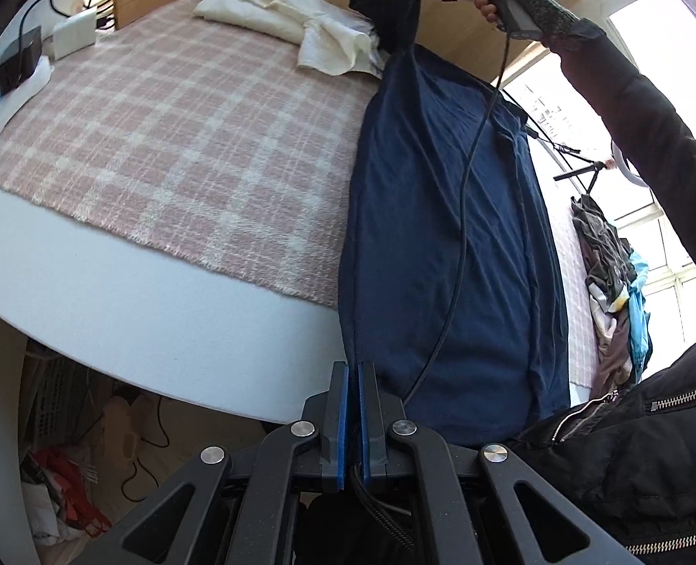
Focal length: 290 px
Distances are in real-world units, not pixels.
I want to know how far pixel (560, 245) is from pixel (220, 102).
0.542 m

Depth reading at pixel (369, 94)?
0.264 m

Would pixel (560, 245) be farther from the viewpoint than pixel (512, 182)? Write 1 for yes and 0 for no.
1

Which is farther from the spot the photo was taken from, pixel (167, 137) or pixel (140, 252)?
pixel (167, 137)

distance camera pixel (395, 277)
0.173 m

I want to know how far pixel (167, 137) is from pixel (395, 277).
0.179 m

